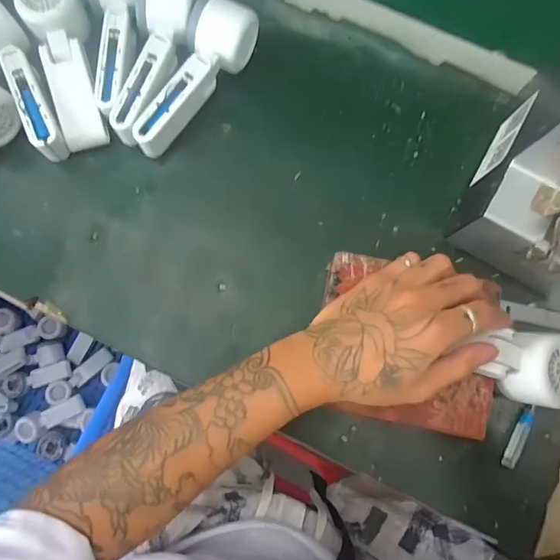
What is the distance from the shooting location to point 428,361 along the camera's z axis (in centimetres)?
30.9

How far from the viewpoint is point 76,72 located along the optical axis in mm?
414

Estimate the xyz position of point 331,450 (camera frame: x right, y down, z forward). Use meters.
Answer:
(0.045, 0.148, 0.393)

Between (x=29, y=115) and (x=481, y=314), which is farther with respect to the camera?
(x=29, y=115)

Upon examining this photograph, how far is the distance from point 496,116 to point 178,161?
1.076ft

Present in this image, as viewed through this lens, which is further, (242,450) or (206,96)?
(206,96)

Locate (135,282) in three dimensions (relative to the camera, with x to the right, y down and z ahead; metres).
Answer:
(-0.136, 0.002, 0.412)

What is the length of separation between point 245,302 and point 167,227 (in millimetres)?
106

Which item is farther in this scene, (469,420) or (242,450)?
(469,420)

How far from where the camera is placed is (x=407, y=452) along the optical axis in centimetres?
39.9

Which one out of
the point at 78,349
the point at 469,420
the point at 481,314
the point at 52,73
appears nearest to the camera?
the point at 481,314

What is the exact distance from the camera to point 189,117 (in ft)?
1.427

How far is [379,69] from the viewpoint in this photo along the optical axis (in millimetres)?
458

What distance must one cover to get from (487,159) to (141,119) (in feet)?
1.088

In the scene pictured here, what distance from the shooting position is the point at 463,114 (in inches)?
18.00

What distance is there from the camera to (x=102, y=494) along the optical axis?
303 mm

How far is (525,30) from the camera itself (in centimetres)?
64.4

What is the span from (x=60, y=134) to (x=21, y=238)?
10.4 cm

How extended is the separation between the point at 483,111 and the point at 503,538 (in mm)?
399

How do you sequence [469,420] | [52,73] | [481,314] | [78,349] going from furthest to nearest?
[78,349], [52,73], [469,420], [481,314]

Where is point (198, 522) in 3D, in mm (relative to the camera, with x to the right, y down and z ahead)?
(-88, 260, 481)

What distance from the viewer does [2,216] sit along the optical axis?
0.412 metres

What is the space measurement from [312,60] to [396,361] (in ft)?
1.068
